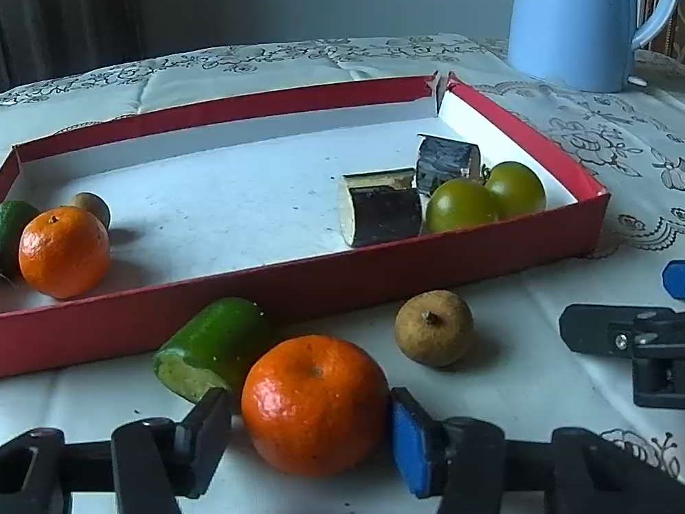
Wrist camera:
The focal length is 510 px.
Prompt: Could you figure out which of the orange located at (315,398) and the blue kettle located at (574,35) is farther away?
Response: The blue kettle.

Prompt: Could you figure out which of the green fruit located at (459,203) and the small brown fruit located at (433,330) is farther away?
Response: The green fruit.

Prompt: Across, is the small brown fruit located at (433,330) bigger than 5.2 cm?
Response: Nope.

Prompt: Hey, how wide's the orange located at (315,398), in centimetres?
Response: 3.9 cm.

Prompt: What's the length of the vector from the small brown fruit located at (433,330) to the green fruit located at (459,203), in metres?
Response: 0.078 m.

